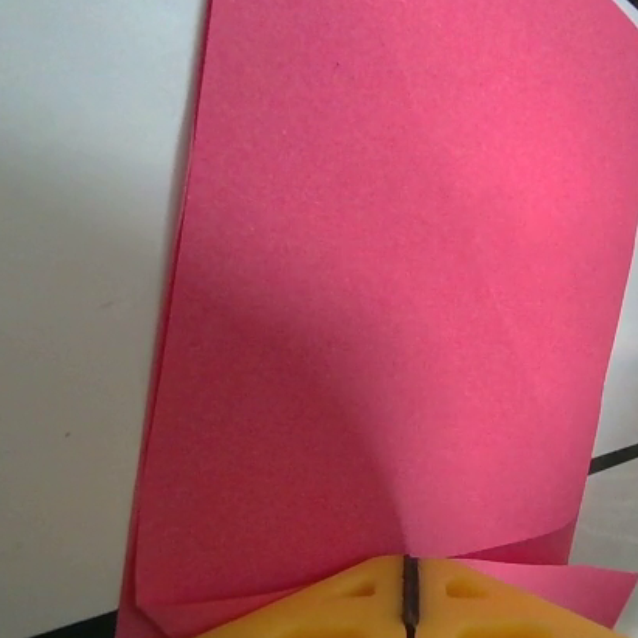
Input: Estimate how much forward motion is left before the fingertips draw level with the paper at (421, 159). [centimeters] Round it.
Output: 2 cm.
